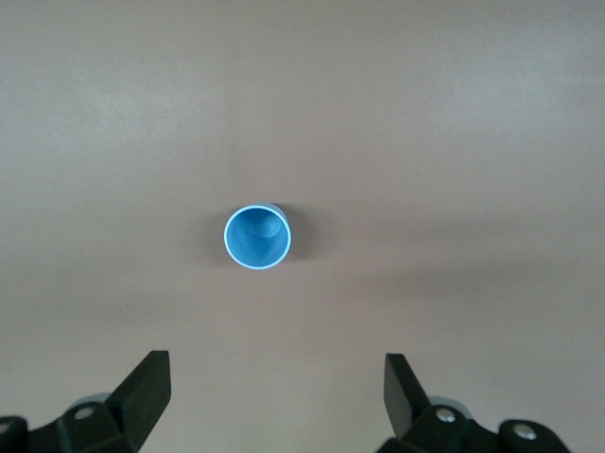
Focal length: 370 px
Which of these two is further from the camera: the point at 291,62, the point at 254,360? Tell me briefly.
I think the point at 254,360.
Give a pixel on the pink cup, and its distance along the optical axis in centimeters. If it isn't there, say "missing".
missing
How far would I have to move to get from the point at 508,102 to the point at 235,60 in a straight line? Measure in centimeters. Tell me briefly.
That's roughly 38.2 centimeters.
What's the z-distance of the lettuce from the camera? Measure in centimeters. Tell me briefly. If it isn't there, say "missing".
missing
